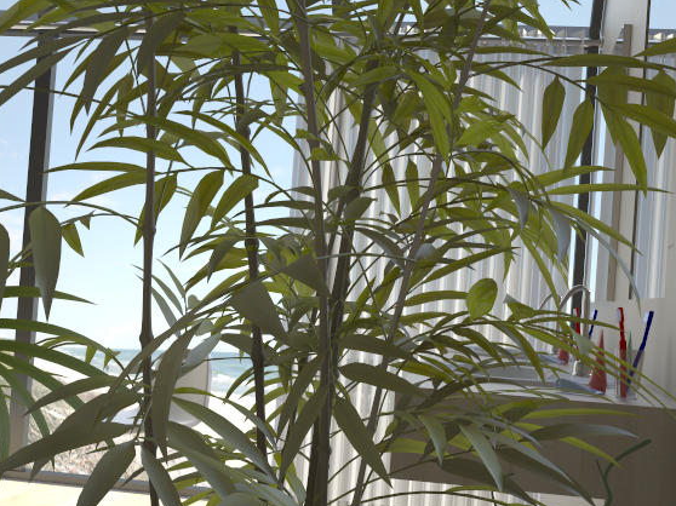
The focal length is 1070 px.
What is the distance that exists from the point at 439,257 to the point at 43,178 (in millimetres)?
4242

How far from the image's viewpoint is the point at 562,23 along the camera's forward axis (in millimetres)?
14609

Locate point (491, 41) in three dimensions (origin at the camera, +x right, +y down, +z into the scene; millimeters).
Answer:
(641, -884, 4511)

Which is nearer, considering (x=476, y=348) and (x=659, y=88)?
(x=659, y=88)

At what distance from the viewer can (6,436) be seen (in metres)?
0.89

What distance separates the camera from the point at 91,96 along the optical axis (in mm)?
639

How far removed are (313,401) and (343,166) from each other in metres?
3.84

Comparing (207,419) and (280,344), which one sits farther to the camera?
(280,344)

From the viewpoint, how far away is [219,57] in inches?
38.3

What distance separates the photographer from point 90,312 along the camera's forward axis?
14812 mm

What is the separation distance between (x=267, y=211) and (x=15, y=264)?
1417 cm

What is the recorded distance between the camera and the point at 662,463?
76.7 inches

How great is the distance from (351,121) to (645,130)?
194 centimetres

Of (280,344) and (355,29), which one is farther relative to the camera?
(280,344)

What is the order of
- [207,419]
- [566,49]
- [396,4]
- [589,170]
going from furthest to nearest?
[566,49], [396,4], [589,170], [207,419]

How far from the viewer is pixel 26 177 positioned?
14563 millimetres

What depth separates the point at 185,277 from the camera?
15.1 m

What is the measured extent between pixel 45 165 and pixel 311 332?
13.5 ft

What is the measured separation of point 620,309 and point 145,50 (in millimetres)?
1576

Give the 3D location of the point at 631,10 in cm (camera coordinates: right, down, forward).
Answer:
(92, -76, 340)

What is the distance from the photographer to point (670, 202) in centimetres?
232

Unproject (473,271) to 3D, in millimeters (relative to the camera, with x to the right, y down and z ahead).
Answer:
(565, 79, 4491)

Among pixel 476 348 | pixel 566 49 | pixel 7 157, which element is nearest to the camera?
pixel 476 348
